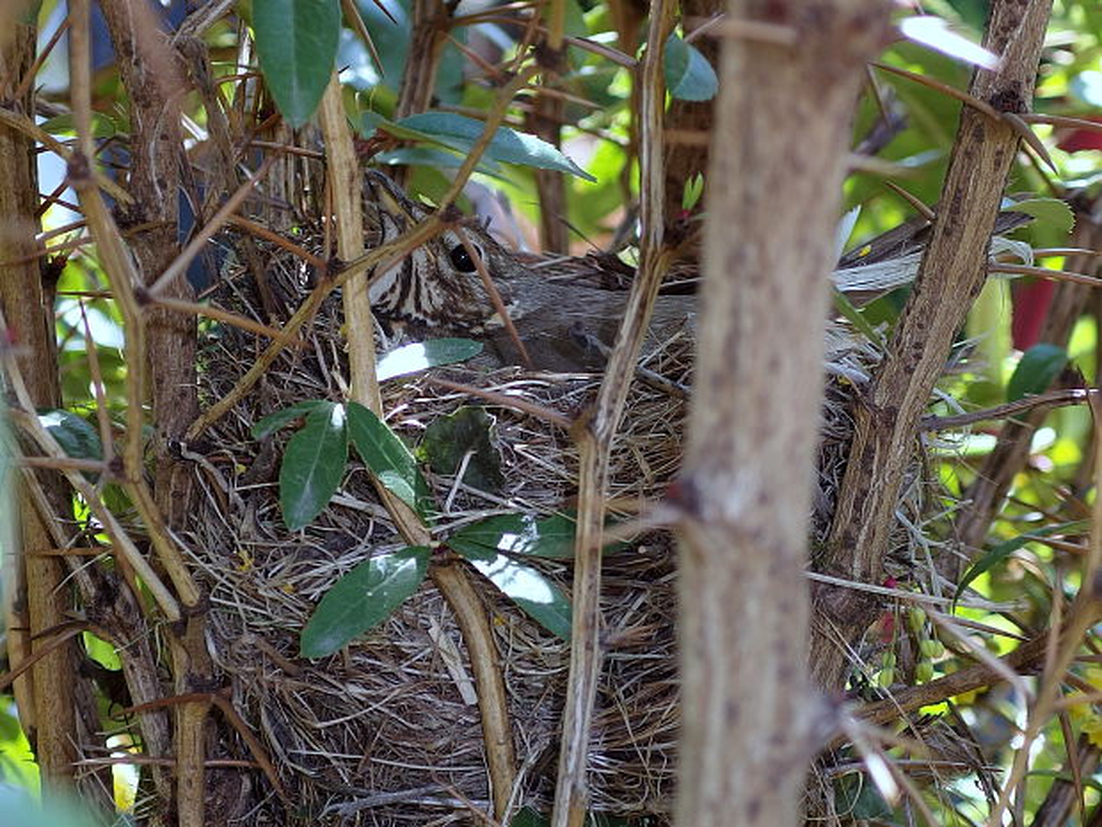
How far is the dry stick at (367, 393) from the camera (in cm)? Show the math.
Opposite edges: (320, 125), (508, 814)
Actual span ≈ 13.6 cm
Span in pixels = √((508 − 320)² + (814 − 125)²) = 714 px
Focal length ≈ 10170 px
Depth = focal length × actual span / span in pixels = 10170 × 13.6 / 714 = 193.7 cm
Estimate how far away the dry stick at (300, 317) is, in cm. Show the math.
Opposite edges: (186, 435), (441, 219)
Actual span ≈ 6.3 cm
Span in pixels = √((441 − 186)² + (435 − 219)²) = 334 px
Depth = focal length × actual span / span in pixels = 10170 × 6.3 / 334 = 191.8 cm
